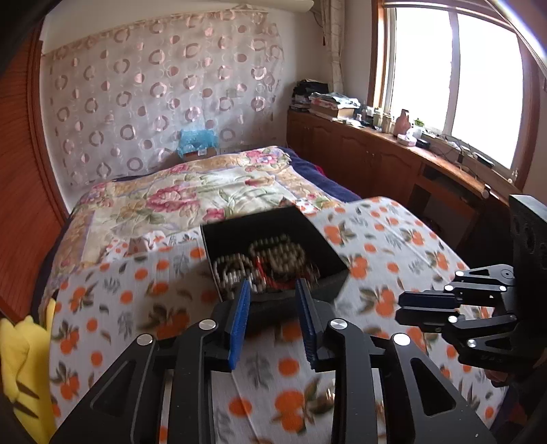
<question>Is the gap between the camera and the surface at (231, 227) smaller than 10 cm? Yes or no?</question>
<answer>No.</answer>
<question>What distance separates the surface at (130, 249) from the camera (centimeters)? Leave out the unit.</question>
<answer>57.4</answer>
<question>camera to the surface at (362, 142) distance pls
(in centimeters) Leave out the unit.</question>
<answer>135.4</answer>
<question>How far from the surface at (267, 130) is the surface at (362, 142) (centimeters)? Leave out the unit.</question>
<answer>105.5</answer>
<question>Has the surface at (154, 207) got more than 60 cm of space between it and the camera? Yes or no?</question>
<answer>Yes.</answer>
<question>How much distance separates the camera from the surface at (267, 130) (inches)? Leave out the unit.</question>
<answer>79.1</answer>
